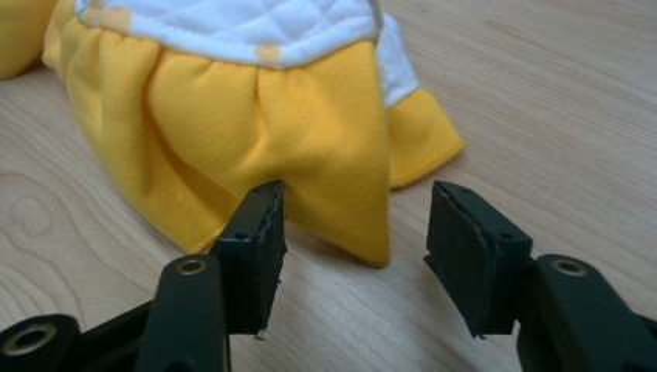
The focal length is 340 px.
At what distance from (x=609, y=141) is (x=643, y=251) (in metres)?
0.05

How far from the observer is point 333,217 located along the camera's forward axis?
93 mm

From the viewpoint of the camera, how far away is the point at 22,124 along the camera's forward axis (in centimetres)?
16.4

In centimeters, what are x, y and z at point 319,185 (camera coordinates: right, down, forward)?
(-0.2, 0.0, 8.9)

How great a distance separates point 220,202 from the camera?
106 millimetres

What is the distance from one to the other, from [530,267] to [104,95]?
129 millimetres

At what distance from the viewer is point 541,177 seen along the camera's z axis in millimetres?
130

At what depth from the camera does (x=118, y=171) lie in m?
0.11

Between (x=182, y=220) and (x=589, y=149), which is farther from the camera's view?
(x=589, y=149)

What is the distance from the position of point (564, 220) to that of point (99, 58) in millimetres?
171

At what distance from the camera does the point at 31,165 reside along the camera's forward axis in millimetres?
149

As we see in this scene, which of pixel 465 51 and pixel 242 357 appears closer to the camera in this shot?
pixel 242 357

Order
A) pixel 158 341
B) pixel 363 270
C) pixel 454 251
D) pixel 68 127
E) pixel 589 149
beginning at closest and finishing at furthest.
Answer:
pixel 158 341, pixel 454 251, pixel 363 270, pixel 589 149, pixel 68 127

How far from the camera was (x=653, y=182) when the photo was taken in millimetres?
126

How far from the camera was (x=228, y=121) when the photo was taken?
0.10 metres

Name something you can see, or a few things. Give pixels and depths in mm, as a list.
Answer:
- garment [341, 177]: 96 mm

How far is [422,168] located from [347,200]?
51mm

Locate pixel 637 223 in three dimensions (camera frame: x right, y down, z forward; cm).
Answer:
(10.9, 1.3, 11.7)
